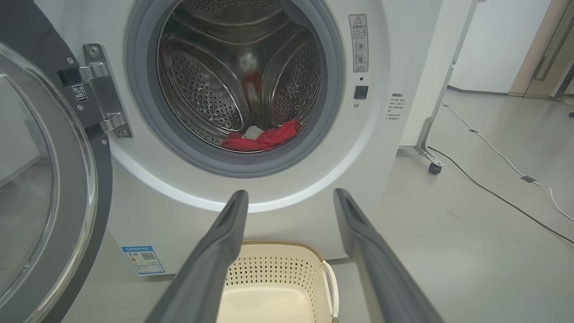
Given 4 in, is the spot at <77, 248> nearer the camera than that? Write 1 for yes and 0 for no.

0

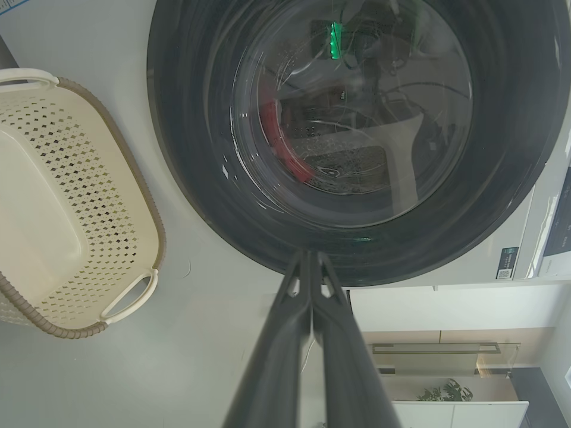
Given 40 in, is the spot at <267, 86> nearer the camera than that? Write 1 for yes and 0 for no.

1

